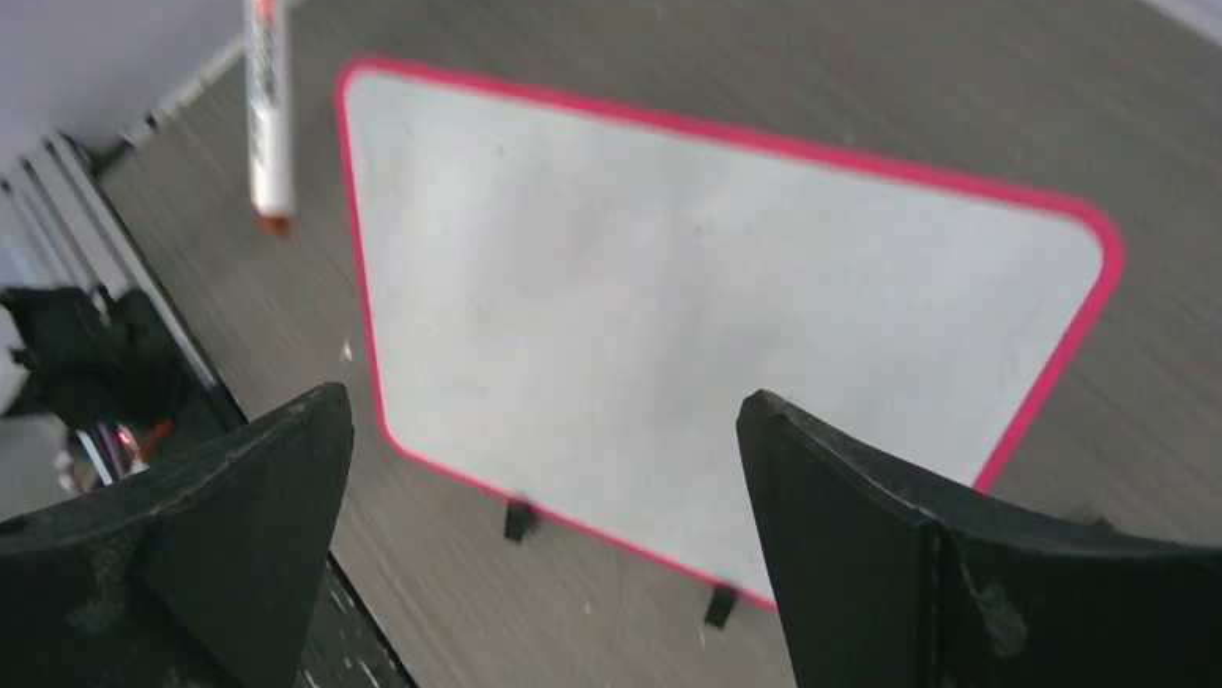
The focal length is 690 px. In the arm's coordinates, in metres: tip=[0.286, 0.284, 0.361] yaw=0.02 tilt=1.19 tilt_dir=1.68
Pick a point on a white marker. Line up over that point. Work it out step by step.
White marker: pixel (267, 10)
Where the gripper would land: (651, 485)
Gap right in the image ≈ -0.072 m
Gap up in the image ≈ 0.105 m
Image right, in the arm's axes = (cos(yaw), sin(yaw)) = (cos(0.02), sin(0.02)) = (1.000, 0.020)
Image up, in the arm's axes = (-sin(yaw), cos(yaw)) = (-0.020, 1.000)
Move = gap right × image right + gap up × image up = -0.072 × (1.000, 0.020) + 0.105 × (-0.020, 1.000) = (-0.074, 0.104) m
Target = tip + move = (0.286, 0.284) + (-0.074, 0.104) = (0.212, 0.388) m
Length of the move = √((-0.074)² + 0.104²) = 0.128 m
Already lined up (within 0.02 m)? 0.128 ≥ 0.02, so no
